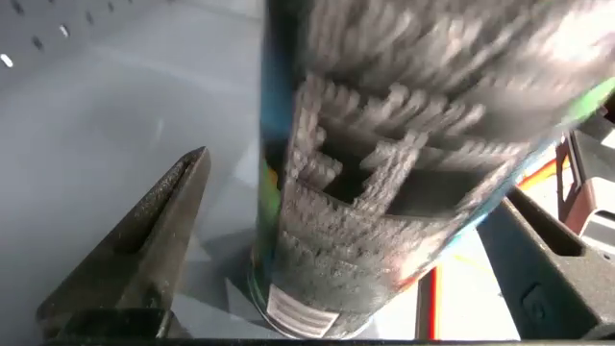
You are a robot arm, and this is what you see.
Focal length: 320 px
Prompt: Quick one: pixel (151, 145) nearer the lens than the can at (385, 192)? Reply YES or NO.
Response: NO.

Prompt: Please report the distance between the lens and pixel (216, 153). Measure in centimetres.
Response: 22.3 centimetres or so.

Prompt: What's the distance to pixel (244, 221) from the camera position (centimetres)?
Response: The camera is 20.5 centimetres from pixel (244, 221).

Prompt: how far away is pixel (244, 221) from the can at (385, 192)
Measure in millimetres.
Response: Approximately 154 millimetres.

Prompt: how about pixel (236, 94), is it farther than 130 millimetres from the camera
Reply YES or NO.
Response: YES.

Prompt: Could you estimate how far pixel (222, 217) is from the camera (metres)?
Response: Estimated at 0.202 metres.

